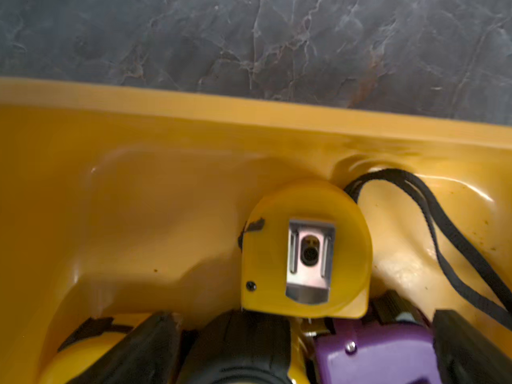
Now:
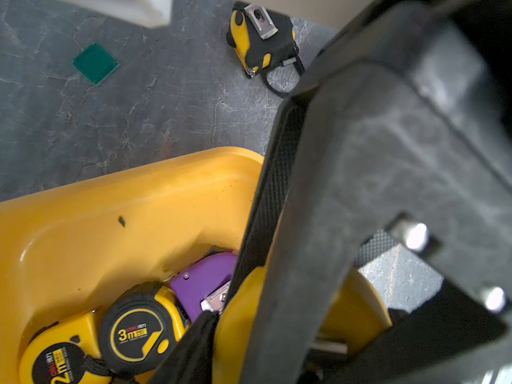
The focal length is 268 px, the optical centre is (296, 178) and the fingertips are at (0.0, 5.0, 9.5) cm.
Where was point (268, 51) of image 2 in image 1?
out of view
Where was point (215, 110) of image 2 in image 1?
[482, 38]
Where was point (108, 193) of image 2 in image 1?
[249, 133]
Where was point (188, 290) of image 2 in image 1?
[346, 373]
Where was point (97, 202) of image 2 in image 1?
[226, 139]
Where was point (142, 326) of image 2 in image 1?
out of view
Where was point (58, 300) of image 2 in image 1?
[119, 275]
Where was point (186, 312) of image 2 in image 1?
out of view
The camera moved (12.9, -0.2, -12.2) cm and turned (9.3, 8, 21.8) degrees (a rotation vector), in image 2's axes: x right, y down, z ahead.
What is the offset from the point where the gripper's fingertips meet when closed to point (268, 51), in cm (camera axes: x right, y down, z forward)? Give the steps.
In image 1: out of view, so can't triangulate
Estimated depth ≈ 25.8 cm
Right of the camera ≈ -2.8 cm
Down from the camera ≈ -11.5 cm
From the fingertips = (right, down, depth) − fingertips = (-2.8, -11.5, 25.8) − (0.0, 5.0, 9.5) = (-2.8, -16.5, 16.3) cm
Between the fingers? no
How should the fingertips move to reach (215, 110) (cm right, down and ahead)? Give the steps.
In image 1: (482, 38)
Lens distortion: small
Corrected for the turn = (482, 38) rotated by (-9.3, -8, -21.8) degrees = (373, 53)
Shift in x = 373 − 215 = 158 px
Pixels from centre = 373 − 296 = 77 px
Depth = (focal length × move right − pixels from centre × move ahead) / shift = (268 × 12.9 − 77 × (-12.2)) / 158 = (3457.2 − (-939.4)) / 158 = 4396.6 / 158 = 27.8 cm
Right of the camera ≈ -8.5 cm
Down from the camera ≈ -6.7 cm
From the fingertips = (right, down, depth) − fingertips = (-8.5, -6.7, 27.8) − (0.0, 5.0, 9.5) = (-8.5, -11.7, 18.3) cm
Between the fingers? no
